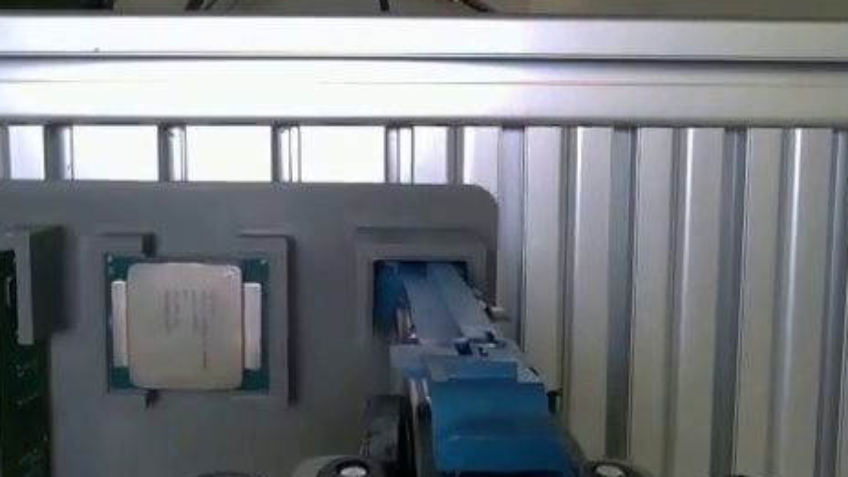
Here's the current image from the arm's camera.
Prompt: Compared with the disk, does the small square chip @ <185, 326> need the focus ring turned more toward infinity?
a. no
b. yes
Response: b. yes

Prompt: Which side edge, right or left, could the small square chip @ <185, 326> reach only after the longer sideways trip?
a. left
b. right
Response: b. right

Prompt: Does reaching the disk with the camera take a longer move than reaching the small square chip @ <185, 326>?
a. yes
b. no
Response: b. no

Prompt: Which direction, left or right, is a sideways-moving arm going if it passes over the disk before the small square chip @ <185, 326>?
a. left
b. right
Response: a. left

